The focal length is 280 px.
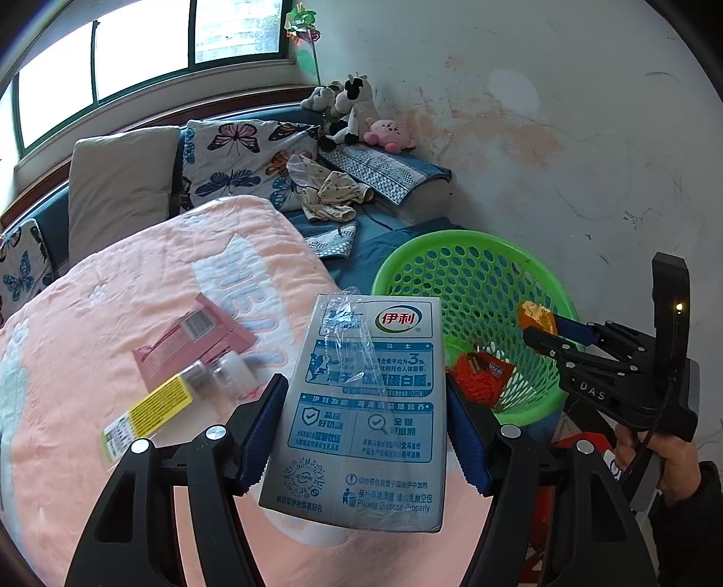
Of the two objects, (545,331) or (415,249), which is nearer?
(545,331)

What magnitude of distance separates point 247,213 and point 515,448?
1.581ft

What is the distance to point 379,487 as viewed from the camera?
7.9 cm

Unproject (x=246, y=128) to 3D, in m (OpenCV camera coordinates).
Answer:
(-0.458, -0.725, 0.886)

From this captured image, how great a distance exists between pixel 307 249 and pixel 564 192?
2.609ft

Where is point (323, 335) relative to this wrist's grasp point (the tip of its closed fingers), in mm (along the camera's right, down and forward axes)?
(-16, -22, -6)

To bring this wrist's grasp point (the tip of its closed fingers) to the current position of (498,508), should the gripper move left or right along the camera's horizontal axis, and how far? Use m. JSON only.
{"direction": "right", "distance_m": 0.032}

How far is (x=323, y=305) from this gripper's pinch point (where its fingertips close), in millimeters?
40

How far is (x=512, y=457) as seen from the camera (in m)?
0.062

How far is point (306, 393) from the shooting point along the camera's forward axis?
0.105m

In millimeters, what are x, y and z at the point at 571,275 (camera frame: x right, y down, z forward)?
(699, -106, 725)

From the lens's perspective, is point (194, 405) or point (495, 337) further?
point (495, 337)

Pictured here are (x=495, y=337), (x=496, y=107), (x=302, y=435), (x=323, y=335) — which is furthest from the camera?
(x=496, y=107)

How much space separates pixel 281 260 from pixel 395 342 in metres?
0.280

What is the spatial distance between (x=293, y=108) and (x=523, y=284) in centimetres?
126.5

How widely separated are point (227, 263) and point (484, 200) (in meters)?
0.901

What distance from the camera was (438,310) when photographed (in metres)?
0.126

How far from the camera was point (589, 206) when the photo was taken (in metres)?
0.586

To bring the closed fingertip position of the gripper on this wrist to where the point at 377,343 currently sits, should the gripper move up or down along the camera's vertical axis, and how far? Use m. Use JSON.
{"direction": "up", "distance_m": 0.020}

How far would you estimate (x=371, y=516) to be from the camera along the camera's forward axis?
7.3cm

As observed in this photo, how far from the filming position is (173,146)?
772 mm

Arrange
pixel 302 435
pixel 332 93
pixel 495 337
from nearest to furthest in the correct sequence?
pixel 302 435
pixel 495 337
pixel 332 93

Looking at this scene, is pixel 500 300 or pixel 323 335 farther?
pixel 500 300

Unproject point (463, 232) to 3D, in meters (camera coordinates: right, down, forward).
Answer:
(0.147, -0.106, 0.367)

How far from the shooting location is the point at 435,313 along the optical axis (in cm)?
12.6

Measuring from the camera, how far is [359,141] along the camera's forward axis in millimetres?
1047

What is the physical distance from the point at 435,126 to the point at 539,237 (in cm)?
58.4
